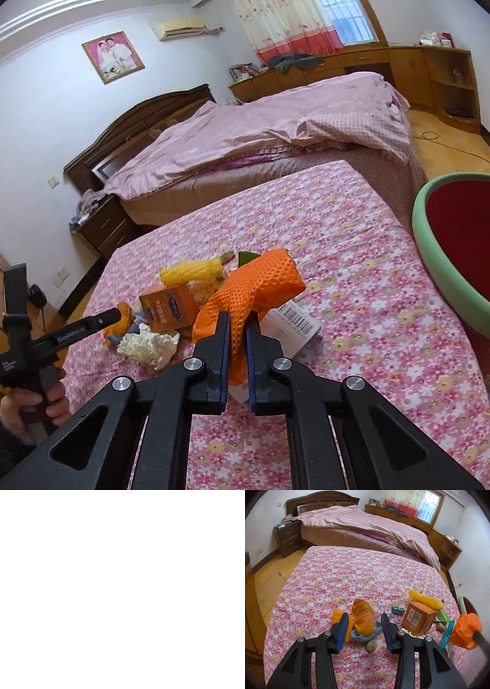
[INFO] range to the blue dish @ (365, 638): 12.4cm.
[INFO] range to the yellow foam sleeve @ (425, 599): 14.6cm.
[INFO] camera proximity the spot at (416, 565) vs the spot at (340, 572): The spot at (340, 572).
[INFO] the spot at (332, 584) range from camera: 19.5cm.
